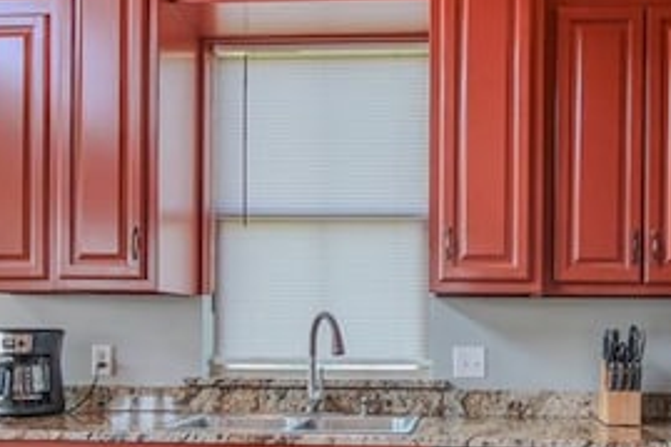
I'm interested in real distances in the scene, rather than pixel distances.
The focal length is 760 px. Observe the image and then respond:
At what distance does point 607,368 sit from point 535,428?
0.33 m

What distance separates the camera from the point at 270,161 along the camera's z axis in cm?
312

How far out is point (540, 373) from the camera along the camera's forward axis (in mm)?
2755

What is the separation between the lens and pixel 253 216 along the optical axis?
3.11 metres

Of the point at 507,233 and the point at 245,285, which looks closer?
the point at 507,233

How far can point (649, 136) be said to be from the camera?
250 cm

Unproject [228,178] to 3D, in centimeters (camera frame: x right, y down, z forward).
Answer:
(-41, -16, 314)

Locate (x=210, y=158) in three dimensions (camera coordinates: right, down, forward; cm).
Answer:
(-47, -24, 313)

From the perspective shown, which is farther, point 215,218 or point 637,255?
point 215,218

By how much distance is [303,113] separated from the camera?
3.12 meters

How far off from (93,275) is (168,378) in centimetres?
53

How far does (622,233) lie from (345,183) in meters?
1.10

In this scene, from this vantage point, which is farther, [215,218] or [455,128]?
[215,218]

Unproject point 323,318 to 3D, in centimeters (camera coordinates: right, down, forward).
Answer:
(-4, 35, 274)

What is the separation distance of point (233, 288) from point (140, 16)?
1020 mm

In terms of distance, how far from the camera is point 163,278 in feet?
9.04

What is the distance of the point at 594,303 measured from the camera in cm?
275

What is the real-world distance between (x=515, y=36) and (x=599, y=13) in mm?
310

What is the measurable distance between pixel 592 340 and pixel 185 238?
1557 millimetres

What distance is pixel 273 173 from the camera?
311 centimetres

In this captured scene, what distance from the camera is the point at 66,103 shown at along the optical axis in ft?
9.34
